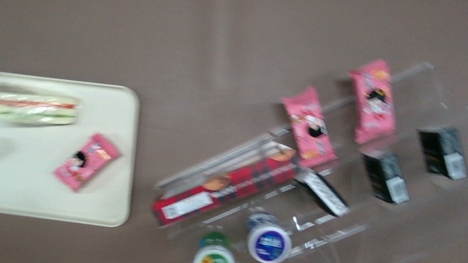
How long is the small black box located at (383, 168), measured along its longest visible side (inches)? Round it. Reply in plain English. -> 3 inches end to end.
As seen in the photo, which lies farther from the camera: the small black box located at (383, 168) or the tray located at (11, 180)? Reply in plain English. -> My answer is the tray.
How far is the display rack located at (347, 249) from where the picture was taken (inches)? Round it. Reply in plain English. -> Around 24 inches.
